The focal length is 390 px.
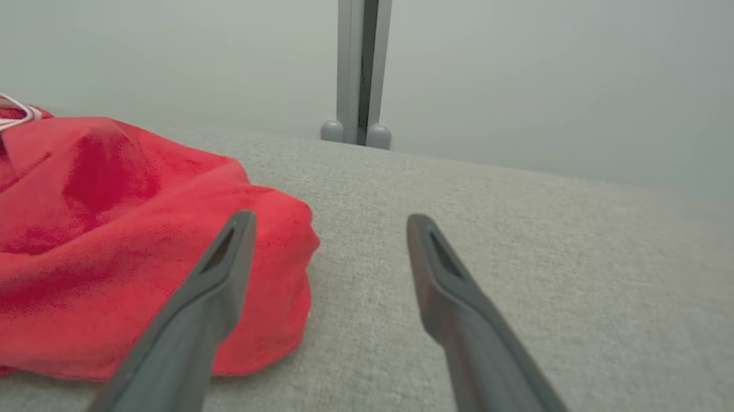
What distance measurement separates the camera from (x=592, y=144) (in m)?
0.591

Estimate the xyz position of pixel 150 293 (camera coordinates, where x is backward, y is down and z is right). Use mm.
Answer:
(-137, 33, -80)

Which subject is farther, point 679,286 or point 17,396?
point 679,286

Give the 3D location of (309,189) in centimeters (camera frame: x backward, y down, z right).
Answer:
(-27.1, -1.2, -4.0)

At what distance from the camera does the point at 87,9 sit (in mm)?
589

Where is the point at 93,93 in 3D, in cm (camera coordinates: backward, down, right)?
(-68.1, -21.4, -51.5)

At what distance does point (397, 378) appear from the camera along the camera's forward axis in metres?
0.164

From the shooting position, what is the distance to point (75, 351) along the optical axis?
12.7 cm

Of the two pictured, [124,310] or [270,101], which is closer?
[124,310]

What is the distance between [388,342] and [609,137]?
55.3 centimetres

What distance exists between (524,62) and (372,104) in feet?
0.731

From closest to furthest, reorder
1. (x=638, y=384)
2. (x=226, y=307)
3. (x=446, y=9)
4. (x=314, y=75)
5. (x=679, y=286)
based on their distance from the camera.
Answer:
(x=226, y=307), (x=638, y=384), (x=679, y=286), (x=446, y=9), (x=314, y=75)

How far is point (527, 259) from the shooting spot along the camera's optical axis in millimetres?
231

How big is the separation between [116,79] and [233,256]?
74.9 cm

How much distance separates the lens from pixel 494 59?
0.546 m

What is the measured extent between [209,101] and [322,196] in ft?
1.600

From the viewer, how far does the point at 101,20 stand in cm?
59.5

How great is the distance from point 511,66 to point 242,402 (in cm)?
54.3

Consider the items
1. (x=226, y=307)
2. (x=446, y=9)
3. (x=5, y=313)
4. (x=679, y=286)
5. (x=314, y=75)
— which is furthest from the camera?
(x=314, y=75)

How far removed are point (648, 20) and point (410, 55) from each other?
0.293m

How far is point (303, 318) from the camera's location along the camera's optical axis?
162 millimetres

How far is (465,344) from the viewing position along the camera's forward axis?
0.075 m

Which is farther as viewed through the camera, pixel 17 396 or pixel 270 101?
pixel 270 101
